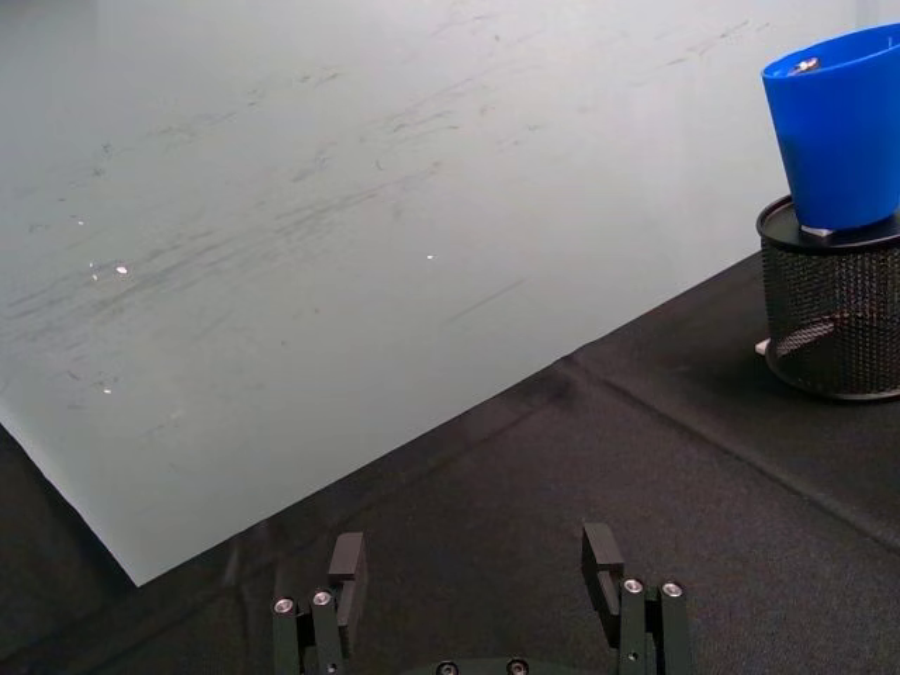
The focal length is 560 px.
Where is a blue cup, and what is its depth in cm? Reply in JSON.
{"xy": [833, 92], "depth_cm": 24.3}
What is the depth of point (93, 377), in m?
0.615
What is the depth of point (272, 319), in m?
0.663
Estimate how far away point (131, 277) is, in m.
0.600
